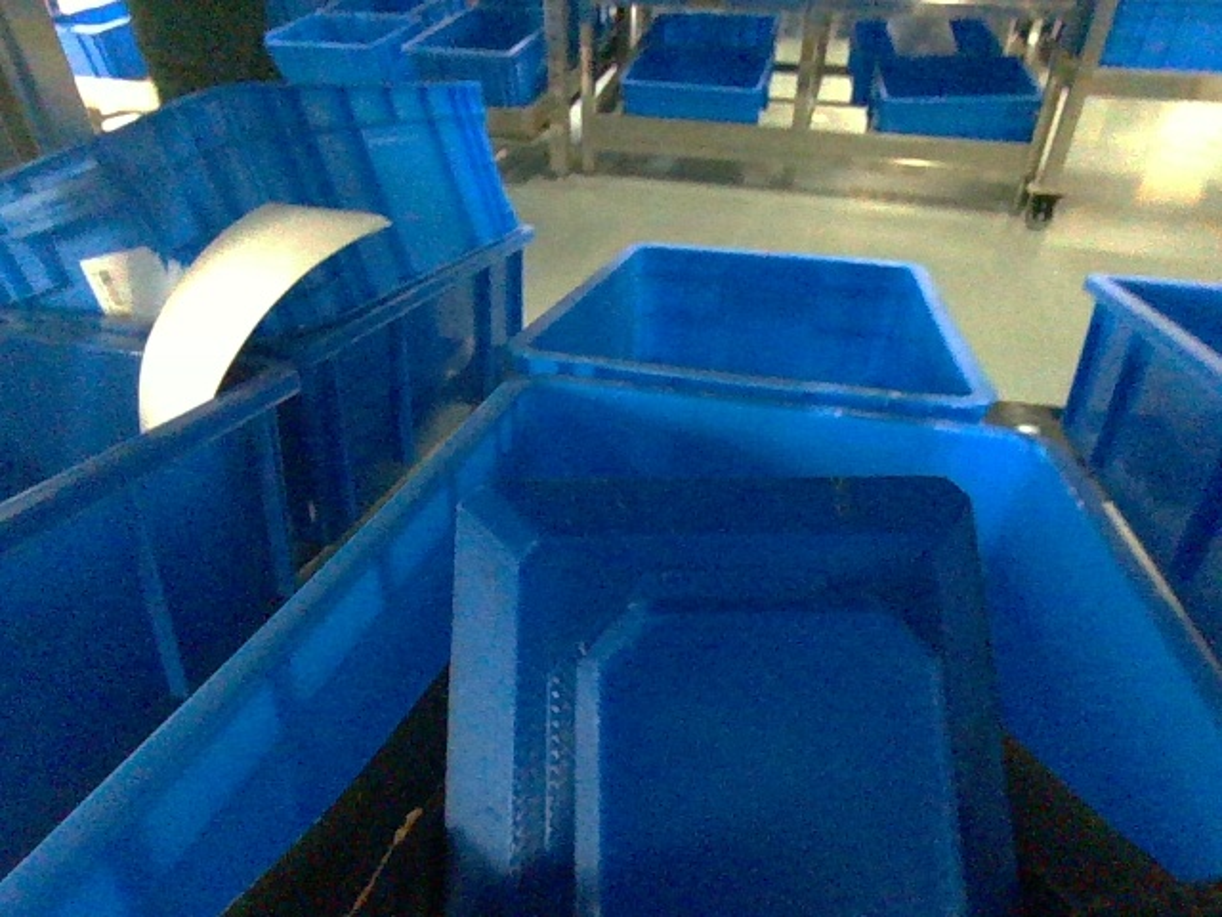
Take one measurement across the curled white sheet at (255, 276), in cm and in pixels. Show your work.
Actual span ≈ 16.5 cm
Endpoints: (138, 393), (325, 208)
Apparent span = √((325 − 138)² + (393 − 208)²) = 263 px
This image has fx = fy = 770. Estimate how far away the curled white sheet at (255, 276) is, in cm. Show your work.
Depth = focal length × actual span / apparent span = 770 × 16.5 / 263 = 48.3 cm
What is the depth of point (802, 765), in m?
0.063
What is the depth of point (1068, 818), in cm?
6.3
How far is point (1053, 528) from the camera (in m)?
0.392
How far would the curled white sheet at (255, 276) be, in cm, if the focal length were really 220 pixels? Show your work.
Depth = focal length × actual span / apparent span = 220 × 16.5 / 263 = 13.8 cm
